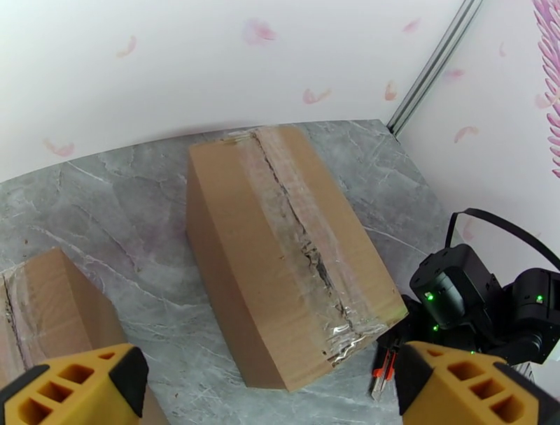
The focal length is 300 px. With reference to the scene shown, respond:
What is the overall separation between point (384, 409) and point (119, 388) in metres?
0.402

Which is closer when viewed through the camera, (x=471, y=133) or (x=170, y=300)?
(x=170, y=300)

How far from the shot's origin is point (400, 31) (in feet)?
1.520

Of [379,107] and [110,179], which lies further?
[379,107]

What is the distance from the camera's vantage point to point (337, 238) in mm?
253

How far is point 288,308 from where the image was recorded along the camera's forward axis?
0.691 feet

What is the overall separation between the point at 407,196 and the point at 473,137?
0.800 ft

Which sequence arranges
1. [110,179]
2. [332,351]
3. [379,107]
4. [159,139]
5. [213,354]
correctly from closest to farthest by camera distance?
[332,351], [213,354], [110,179], [159,139], [379,107]

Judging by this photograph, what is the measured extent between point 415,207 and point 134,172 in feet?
1.782

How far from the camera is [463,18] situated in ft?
1.419

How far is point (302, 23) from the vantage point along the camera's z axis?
1.283ft

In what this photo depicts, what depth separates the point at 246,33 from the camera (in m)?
0.373

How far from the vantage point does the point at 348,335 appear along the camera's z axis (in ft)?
0.676

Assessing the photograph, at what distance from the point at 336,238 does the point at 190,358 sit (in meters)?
0.224

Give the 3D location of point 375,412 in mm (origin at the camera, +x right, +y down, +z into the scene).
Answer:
(144, 273, 326)

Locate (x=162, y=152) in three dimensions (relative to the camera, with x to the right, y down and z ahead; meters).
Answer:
(-0.188, -0.114, 0.465)

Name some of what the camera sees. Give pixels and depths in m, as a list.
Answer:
- brown cardboard express box (281, 265): 0.227 m

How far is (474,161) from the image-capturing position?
22.27 inches
